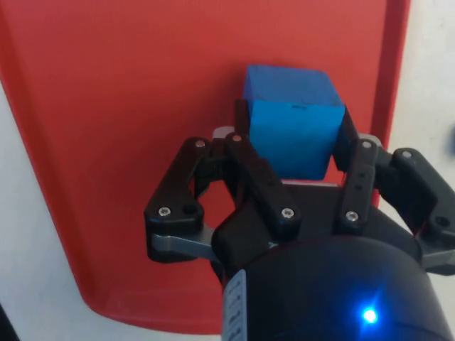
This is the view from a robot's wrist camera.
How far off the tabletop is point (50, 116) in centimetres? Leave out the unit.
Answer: 0.0
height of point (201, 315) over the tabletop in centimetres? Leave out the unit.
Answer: 2.3
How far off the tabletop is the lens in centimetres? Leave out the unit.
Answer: 28.3
